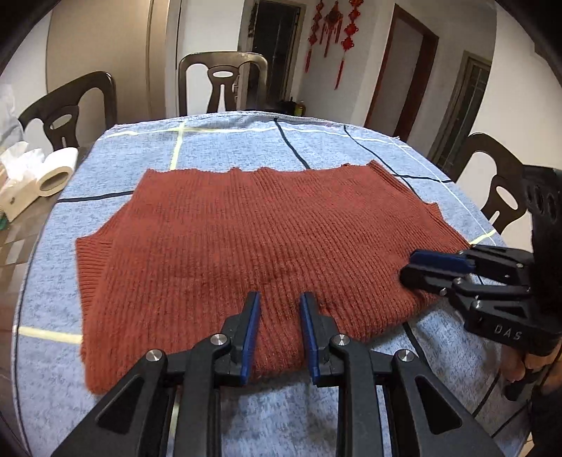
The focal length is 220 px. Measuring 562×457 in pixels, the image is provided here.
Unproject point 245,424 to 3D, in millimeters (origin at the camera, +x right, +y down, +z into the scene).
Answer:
(-18, 99, 85)

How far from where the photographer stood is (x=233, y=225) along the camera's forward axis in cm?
16.0

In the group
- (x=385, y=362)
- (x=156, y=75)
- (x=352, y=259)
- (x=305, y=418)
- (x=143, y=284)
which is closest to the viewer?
(x=385, y=362)

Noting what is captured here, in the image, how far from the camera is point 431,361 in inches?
4.57

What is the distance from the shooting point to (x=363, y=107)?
1.856 metres

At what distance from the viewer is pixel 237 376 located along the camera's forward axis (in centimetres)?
6.5

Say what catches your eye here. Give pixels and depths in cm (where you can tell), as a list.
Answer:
- tape roll (56,172)
- blue checked cloth (246,141): 29.8 cm

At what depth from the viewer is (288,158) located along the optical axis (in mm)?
276

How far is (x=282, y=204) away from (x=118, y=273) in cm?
14.2

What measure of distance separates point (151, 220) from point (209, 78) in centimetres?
90.9

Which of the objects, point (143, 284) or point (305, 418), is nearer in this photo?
point (305, 418)

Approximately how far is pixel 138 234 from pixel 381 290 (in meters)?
0.179

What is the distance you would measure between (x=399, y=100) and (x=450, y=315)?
313.0cm

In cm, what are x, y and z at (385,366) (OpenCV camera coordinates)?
(4.1, 4.8, 6.6)

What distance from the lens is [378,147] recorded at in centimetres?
38.8

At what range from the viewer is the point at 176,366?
0.065 meters

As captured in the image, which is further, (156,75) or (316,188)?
(156,75)

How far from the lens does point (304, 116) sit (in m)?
2.759
